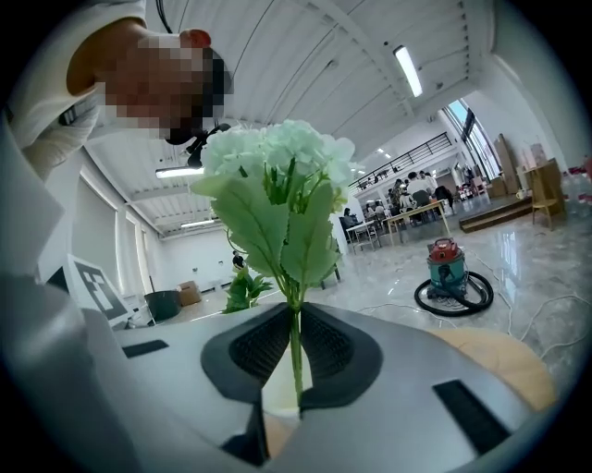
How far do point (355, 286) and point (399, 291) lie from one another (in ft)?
2.09

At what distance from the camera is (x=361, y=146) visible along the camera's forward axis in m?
3.31

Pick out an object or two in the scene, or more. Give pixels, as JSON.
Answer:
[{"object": "vacuum cleaner", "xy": [449, 269]}]

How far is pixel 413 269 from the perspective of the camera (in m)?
1.51

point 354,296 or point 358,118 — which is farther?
point 358,118

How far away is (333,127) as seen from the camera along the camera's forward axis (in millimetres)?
2458

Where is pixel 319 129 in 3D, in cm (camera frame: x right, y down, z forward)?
(50.3, -215.1, 244.8)

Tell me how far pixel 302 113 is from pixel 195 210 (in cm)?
419.7

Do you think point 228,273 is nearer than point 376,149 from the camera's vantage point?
No

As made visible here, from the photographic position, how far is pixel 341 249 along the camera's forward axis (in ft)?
14.96

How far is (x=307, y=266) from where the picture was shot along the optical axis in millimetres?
121

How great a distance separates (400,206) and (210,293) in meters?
6.49

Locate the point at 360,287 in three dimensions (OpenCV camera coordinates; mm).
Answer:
(873, 716, 1704)

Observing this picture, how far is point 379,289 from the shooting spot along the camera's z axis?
143.7 centimetres

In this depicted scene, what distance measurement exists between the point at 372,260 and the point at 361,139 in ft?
9.98

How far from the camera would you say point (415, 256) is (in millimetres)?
1882

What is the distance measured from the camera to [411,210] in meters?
2.51

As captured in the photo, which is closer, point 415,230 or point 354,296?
point 354,296
